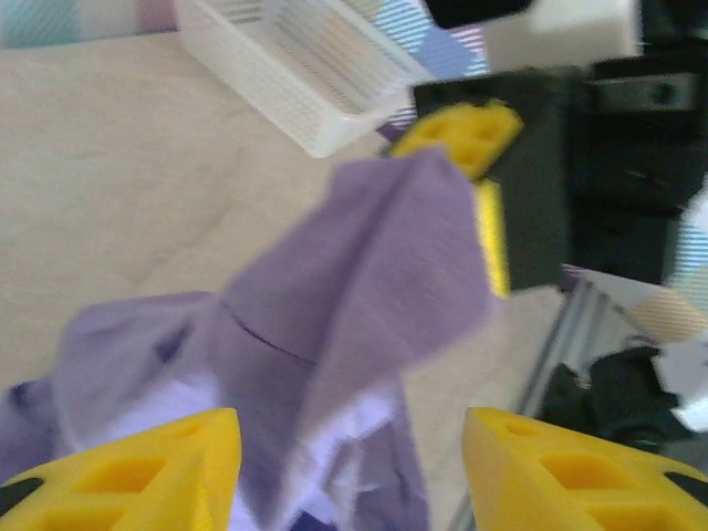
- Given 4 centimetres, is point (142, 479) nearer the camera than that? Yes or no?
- No.
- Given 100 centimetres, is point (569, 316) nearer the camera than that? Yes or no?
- Yes.
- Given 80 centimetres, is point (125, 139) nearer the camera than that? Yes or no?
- Yes.
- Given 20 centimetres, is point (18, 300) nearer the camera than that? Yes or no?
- No.
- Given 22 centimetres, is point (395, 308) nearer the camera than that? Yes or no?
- Yes.
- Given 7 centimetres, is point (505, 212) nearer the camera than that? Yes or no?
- No.
